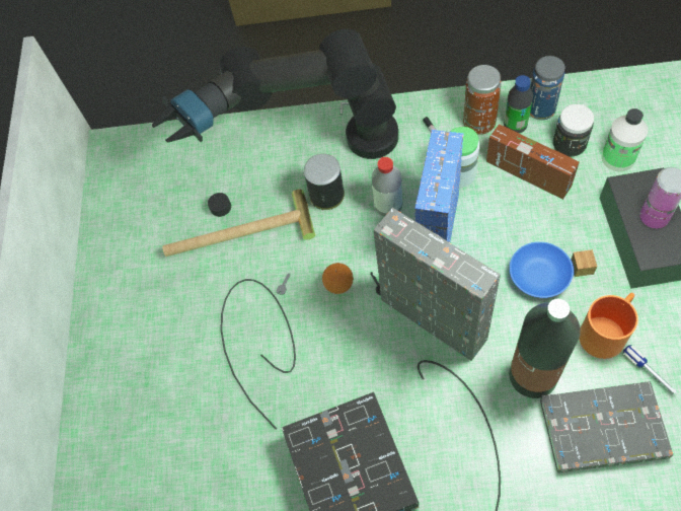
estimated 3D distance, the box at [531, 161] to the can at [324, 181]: 0.41 m.
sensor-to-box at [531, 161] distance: 1.59 m.
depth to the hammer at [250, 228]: 1.64 m.
